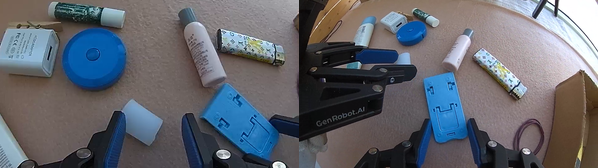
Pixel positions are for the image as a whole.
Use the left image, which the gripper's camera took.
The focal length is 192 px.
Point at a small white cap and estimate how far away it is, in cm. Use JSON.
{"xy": [142, 126], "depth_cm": 12.6}
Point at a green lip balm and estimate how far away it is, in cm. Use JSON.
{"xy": [86, 13], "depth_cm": 15.1}
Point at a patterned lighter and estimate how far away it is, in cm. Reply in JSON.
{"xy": [249, 47], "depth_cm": 16.6}
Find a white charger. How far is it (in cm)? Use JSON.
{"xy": [28, 52], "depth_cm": 12.1}
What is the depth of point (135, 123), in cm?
12.6
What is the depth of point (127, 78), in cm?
14.9
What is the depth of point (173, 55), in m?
0.162
